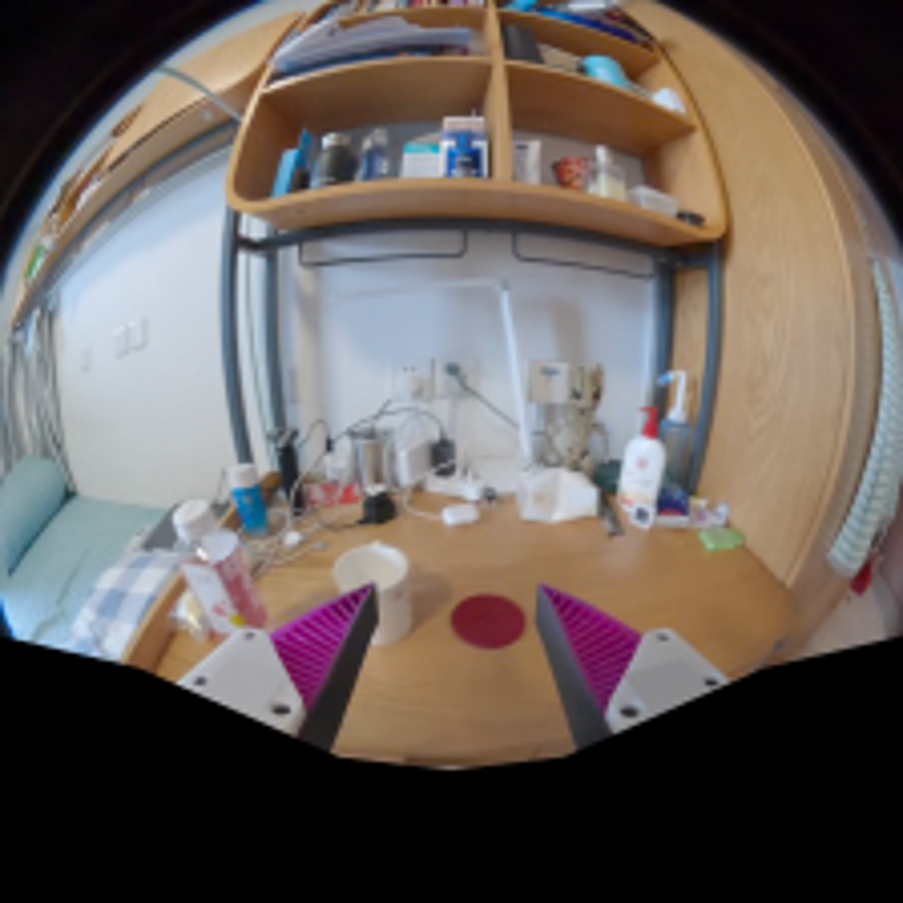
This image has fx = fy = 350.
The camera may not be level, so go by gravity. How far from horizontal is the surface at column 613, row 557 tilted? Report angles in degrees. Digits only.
0
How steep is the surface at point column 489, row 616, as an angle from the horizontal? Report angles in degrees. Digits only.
1
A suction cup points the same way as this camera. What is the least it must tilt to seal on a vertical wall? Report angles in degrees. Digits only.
21
